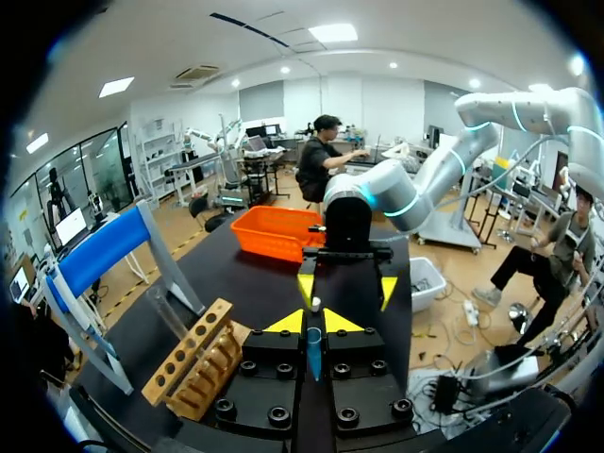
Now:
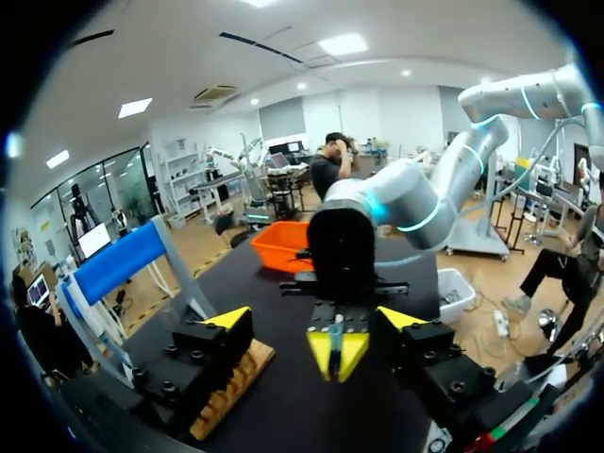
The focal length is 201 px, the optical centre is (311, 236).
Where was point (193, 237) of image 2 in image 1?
[167, 220]
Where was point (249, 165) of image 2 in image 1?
[226, 147]
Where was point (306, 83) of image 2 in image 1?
[290, 67]
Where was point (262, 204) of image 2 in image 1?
[237, 186]
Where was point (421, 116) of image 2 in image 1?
[403, 108]
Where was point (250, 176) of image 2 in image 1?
[226, 158]
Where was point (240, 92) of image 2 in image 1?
[222, 73]
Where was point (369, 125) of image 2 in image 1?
[349, 112]
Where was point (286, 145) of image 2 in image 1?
[263, 128]
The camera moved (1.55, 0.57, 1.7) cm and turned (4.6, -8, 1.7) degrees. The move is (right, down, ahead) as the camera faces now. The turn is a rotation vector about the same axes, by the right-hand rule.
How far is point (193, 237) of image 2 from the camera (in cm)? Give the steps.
In image 1: (167, 220)
Lens distortion: too large to triangulate
Depth ≈ 296.2 cm
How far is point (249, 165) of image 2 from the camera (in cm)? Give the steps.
In image 1: (226, 147)
Lens distortion: too large to triangulate
Depth ≈ 280.3 cm
